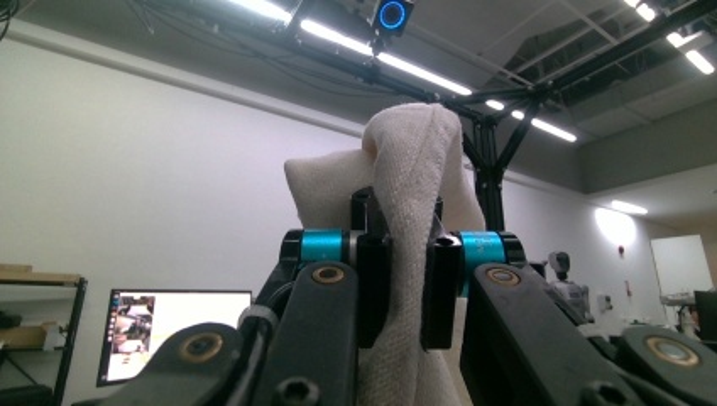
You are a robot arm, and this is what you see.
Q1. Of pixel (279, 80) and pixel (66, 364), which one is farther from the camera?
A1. pixel (279, 80)

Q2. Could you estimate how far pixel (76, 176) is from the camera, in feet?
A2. 9

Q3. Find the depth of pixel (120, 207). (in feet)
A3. 10

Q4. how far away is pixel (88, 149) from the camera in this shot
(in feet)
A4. 9

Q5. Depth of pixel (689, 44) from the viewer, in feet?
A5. 11

